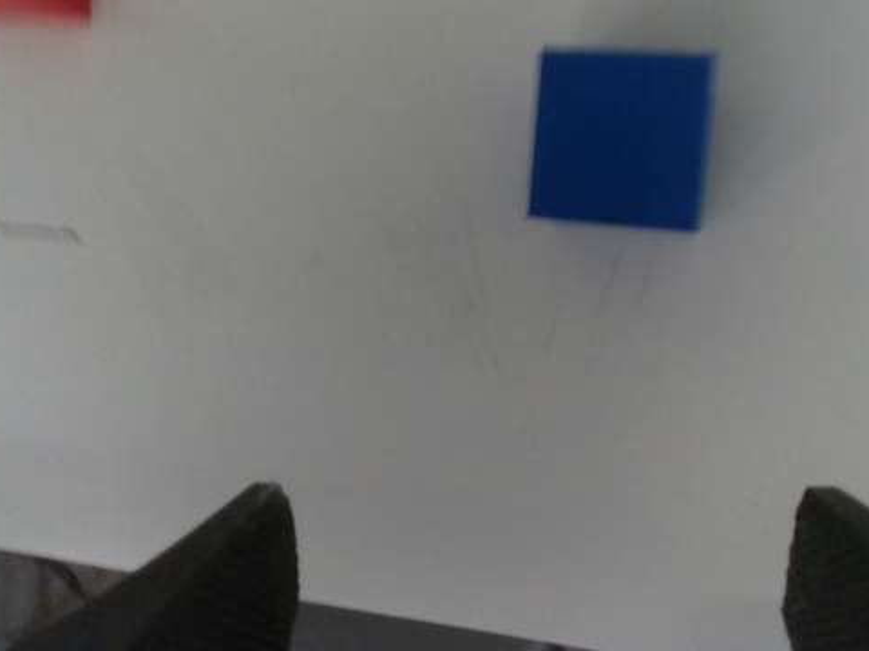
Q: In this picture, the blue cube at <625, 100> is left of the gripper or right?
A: right
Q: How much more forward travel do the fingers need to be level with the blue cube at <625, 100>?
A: around 5.9in
